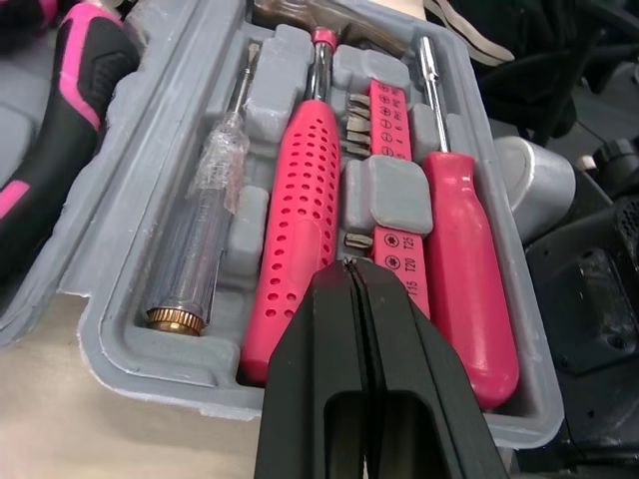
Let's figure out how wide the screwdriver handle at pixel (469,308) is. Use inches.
0.8
